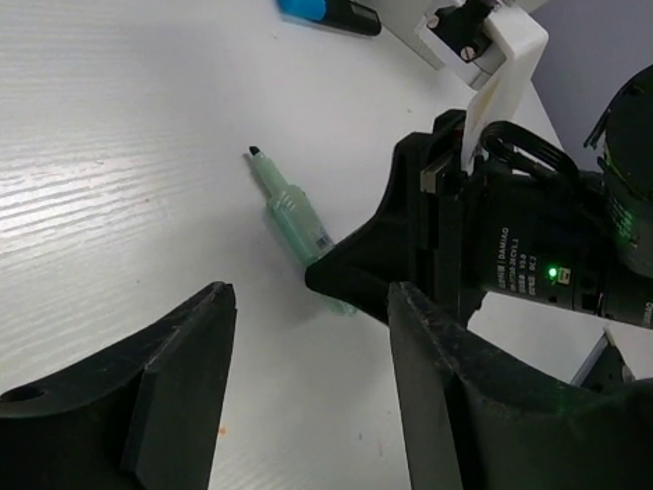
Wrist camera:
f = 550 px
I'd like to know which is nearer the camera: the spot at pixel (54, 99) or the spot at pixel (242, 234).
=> spot at pixel (54, 99)
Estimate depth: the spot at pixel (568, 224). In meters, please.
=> 0.218
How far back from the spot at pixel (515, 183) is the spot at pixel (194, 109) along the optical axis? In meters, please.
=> 0.069
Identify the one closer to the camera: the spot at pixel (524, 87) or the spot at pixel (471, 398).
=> spot at pixel (471, 398)
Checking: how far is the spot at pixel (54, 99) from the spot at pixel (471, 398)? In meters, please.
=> 0.246
